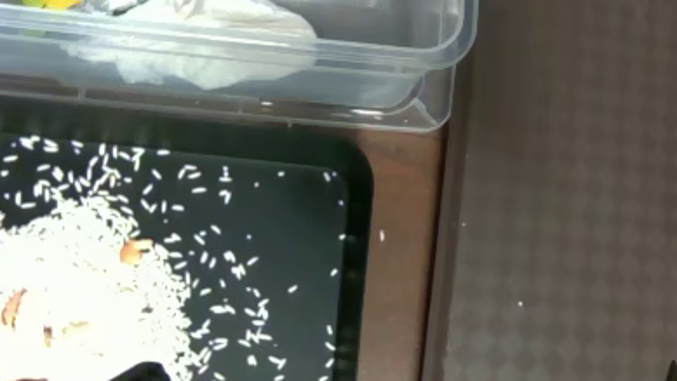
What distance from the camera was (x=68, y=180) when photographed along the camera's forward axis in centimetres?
31.8

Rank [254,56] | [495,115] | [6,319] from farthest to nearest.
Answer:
[495,115]
[6,319]
[254,56]

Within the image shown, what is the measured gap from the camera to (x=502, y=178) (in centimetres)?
32.9

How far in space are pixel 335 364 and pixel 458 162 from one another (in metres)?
0.133

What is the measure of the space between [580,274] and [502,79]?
0.419ft

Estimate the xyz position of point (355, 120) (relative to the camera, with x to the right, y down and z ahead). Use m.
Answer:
(0.011, -0.040, 0.329)

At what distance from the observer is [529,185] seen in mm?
329

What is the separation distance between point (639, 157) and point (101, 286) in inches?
12.56

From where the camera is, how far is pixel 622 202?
33.0 cm

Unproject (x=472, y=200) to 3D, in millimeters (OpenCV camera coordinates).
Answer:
(79, 6, 326)

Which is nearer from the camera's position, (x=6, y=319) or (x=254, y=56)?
(x=254, y=56)

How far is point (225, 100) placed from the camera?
322mm

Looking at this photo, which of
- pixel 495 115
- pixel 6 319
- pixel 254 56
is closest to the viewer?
pixel 254 56

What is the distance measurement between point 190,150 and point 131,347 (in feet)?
0.349

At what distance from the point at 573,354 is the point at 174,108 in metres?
0.264

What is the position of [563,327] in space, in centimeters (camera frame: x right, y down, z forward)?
(13.1, 8.1, 31.5)

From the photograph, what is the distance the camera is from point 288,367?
306 millimetres

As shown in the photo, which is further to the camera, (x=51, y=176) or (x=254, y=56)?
(x=51, y=176)

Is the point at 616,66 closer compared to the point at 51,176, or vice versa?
the point at 51,176

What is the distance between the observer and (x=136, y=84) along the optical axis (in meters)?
0.315

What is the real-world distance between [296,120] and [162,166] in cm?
7.6

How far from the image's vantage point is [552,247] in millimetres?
323

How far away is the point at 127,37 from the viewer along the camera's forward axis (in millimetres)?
239
